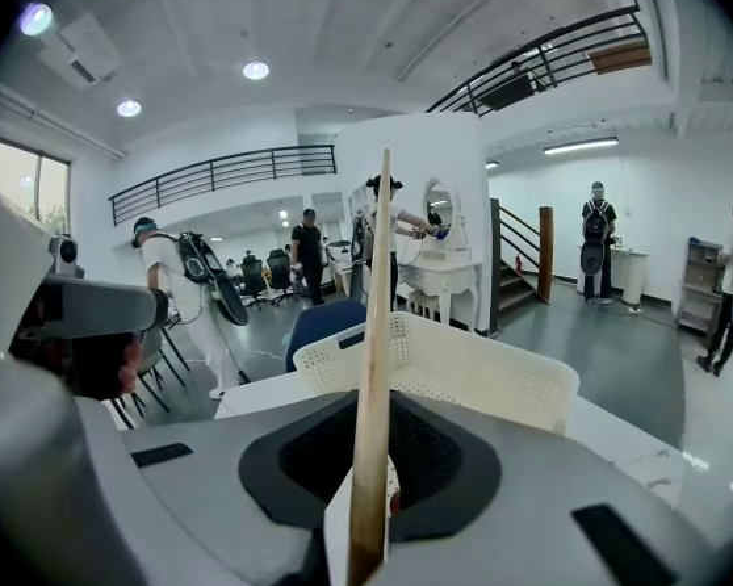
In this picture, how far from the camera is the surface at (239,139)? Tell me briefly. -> The surface at (239,139) has a depth from the camera of 135.3 inches.
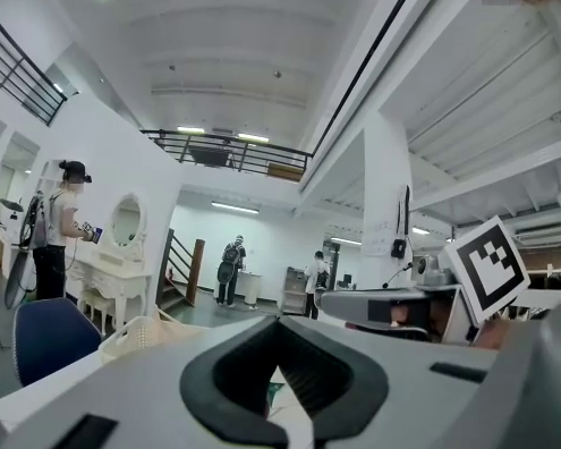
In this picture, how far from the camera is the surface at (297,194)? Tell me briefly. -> The surface at (297,194) has a depth from the camera of 146.2 inches.
